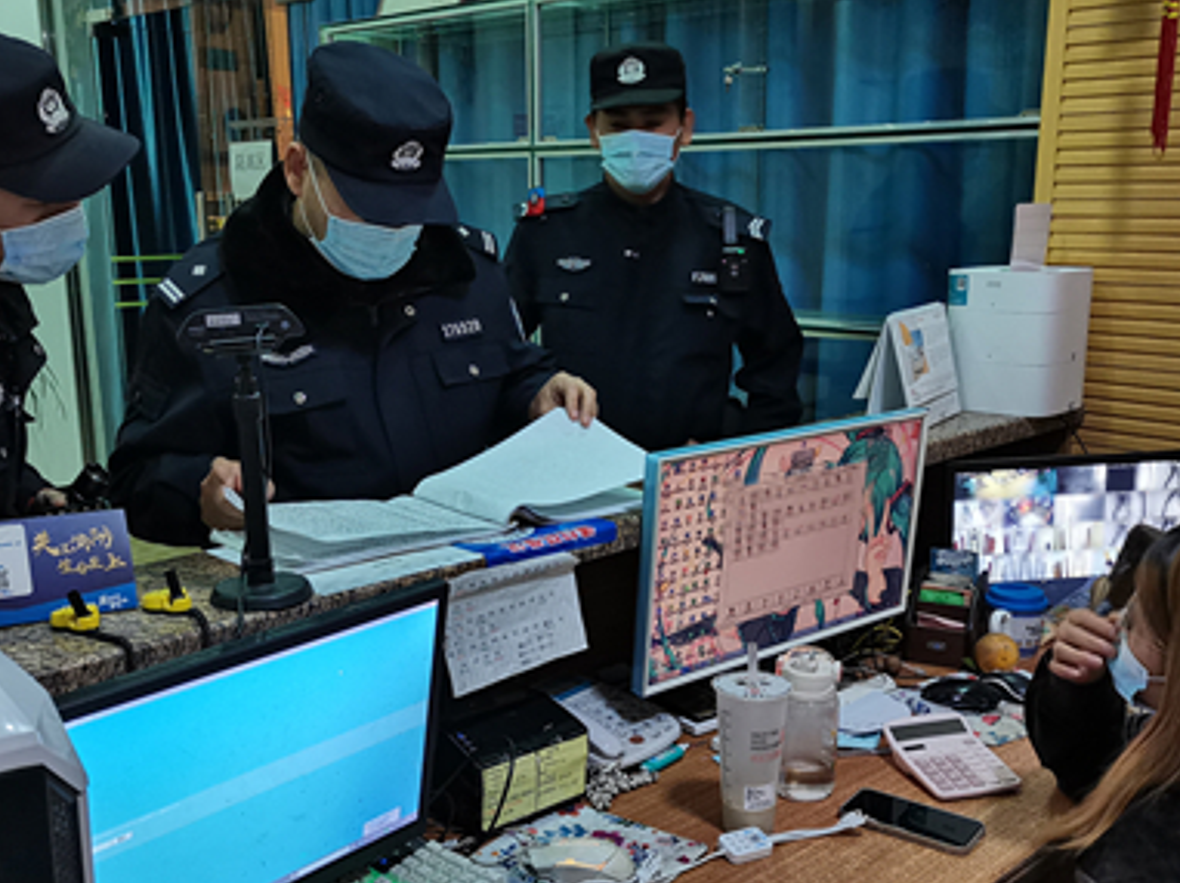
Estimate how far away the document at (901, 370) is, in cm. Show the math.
Endpoints: (928, 303), (929, 425)
Real span ≈ 20.7 cm
Span in the image = √((929 - 928)² + (425 - 303)²) = 122 px
Focal length ≈ 1270 px
Depth = focal length × real span / span in the image = 1270 × 20.7 / 122 = 215.5 cm
